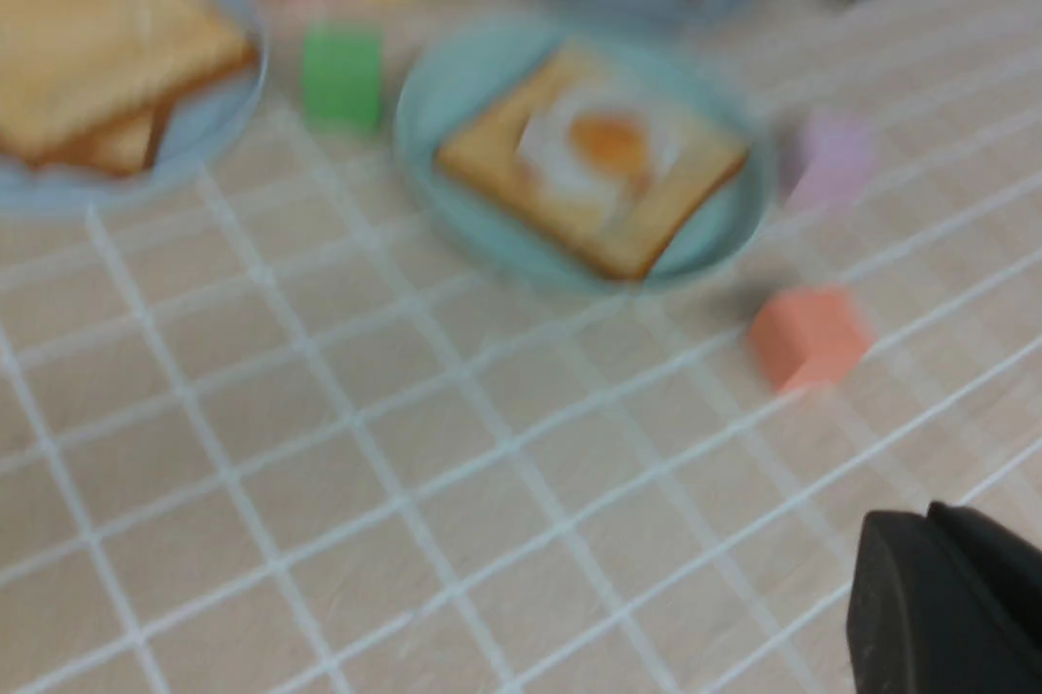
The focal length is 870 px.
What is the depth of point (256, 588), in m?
0.310
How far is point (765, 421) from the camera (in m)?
0.403
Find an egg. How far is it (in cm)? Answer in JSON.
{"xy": [601, 140], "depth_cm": 42.4}
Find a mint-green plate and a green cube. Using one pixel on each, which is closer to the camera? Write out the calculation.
Mint-green plate: pixel (476, 65), depth ≈ 46.6 cm
Green cube: pixel (338, 45), depth ≈ 40.6 cm
Depths: 40.6 < 46.6
Closer: green cube
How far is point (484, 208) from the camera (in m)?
0.411
